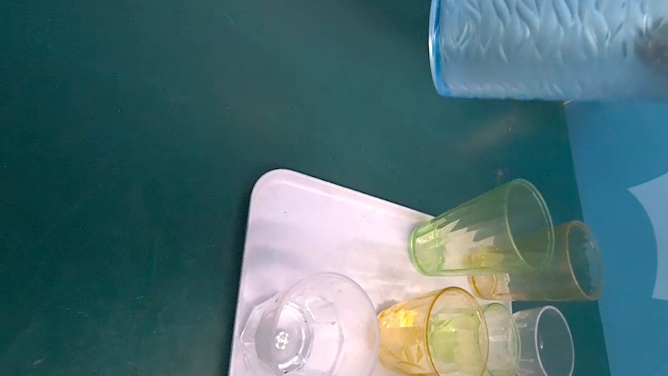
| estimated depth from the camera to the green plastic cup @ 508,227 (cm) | 35 |
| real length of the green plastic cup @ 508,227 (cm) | 15 |
